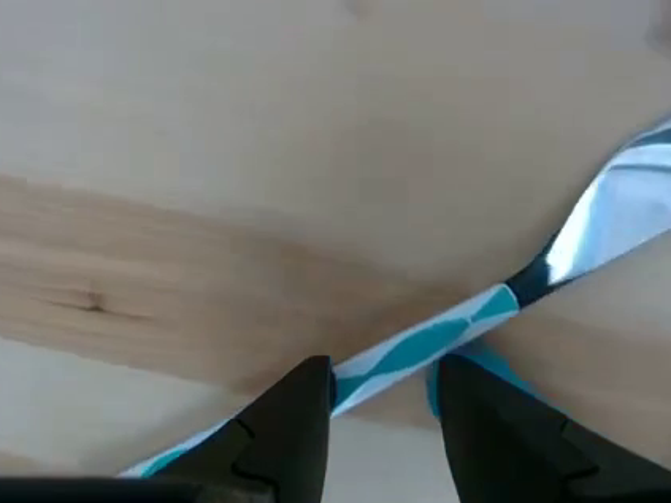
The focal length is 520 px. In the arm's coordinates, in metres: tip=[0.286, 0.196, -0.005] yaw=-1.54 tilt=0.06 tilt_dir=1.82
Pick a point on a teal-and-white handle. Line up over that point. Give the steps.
Teal-and-white handle: pixel (417, 346)
Going straight down, the gripper lands at: (391, 373)
Gap right in the image ≈ 0.005 m
Gap up in the image ≈ 0.008 m
Image right, in the arm's axes = (cos(yaw), sin(yaw)) = (cos(-1.54), sin(-1.54)) = (0.031, -1.000)
Image up, in the arm's axes = (-sin(yaw), cos(yaw)) = (1.000, 0.031)
Move = gap right × image right + gap up × image up = 0.005 × (0.031, -1.000) + 0.008 × (1.000, 0.031) = (0.008, -0.005) m
Target = tip + move = (0.286, 0.196) + (0.008, -0.005) = (0.294, 0.191) m
Length of the move = √(0.008² + (-0.005)²) = 0.009 m
Lined up before moving (within 0.02 m)? 0.009 < 0.02, so yes
